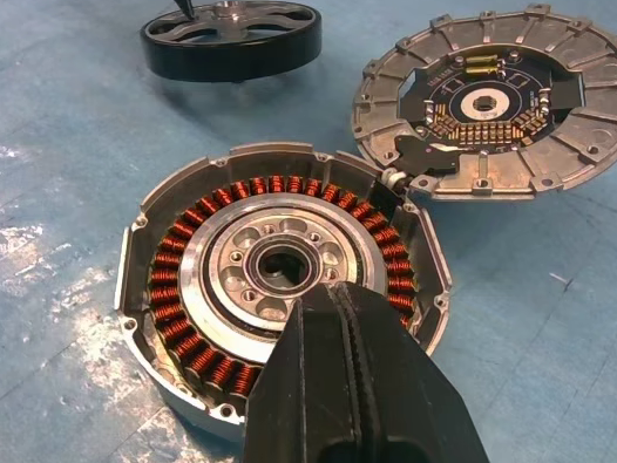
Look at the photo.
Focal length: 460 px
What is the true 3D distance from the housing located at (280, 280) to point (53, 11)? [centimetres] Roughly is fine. 24
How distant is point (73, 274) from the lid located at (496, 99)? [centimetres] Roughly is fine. 17
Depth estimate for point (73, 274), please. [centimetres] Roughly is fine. 16
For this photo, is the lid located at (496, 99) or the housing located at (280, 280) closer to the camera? housing
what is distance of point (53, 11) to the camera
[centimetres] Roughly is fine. 26
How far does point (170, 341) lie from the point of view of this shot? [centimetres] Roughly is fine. 13
